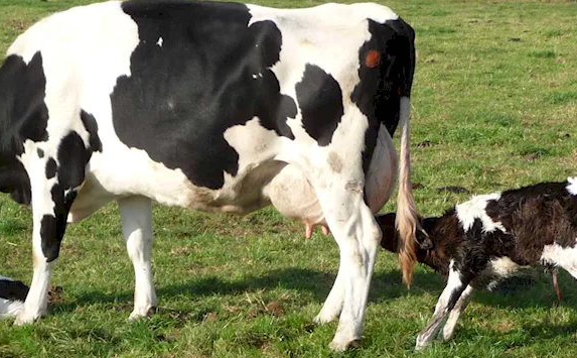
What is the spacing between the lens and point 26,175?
26.9ft

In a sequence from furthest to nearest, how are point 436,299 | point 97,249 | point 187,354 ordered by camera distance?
point 97,249 → point 436,299 → point 187,354

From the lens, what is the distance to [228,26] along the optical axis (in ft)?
24.9

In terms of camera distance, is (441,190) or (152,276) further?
(441,190)

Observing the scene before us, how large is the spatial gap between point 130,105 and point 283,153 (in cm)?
117

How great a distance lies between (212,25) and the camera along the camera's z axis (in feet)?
25.1

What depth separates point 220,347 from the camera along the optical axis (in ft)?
23.8

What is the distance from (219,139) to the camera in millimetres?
7445

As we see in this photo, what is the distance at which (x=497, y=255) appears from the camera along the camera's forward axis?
7404mm

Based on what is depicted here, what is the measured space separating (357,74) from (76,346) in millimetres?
2711

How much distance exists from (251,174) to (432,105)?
33.5 feet

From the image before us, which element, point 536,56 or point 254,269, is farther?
point 536,56

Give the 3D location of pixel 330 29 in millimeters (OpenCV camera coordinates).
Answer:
(299, -1054, 7508)

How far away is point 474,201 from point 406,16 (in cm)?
2572

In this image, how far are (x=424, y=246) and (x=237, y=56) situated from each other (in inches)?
77.3

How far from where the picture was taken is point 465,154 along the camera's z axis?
13997mm

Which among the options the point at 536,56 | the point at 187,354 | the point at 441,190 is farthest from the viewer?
the point at 536,56

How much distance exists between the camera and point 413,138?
1500 cm

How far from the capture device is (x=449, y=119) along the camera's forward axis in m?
16.1

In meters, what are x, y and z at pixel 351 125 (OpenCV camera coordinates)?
(0.43, -0.37, 7.31)

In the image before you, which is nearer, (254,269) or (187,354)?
(187,354)

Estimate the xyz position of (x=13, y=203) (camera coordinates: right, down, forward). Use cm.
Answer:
(-309, 27, 1183)

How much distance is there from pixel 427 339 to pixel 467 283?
504mm
